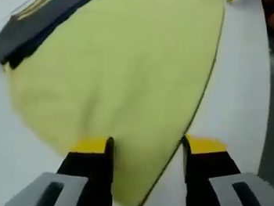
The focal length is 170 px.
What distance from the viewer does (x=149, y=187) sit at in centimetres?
10.8

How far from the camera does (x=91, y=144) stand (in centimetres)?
10.1

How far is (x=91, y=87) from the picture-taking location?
0.15 metres

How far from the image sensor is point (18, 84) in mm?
164

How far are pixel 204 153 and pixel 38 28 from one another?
28.4cm

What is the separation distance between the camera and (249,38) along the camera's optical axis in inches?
6.67

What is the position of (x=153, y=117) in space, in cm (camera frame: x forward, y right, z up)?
(13.4, 1.3, -1.2)

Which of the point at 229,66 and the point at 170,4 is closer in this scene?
the point at 229,66

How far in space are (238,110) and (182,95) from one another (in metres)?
0.05

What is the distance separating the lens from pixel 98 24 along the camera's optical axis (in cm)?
20.8

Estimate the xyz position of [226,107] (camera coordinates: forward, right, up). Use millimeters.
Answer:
(132, 78, -7)

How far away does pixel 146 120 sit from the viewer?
134 millimetres

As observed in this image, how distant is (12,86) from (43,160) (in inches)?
4.05

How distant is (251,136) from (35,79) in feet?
0.74

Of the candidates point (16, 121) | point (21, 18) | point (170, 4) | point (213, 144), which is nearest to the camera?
point (213, 144)

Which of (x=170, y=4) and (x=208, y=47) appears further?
(x=170, y=4)

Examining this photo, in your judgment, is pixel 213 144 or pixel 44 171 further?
pixel 44 171

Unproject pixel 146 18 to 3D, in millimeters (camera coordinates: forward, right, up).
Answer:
(203, 11, 113)

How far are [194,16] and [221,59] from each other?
0.09 metres

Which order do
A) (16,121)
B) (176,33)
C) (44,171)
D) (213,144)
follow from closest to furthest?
(213,144) → (44,171) → (16,121) → (176,33)

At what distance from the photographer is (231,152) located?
0.370ft

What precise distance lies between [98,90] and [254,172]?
15.4 cm

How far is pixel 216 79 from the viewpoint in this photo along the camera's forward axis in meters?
0.15
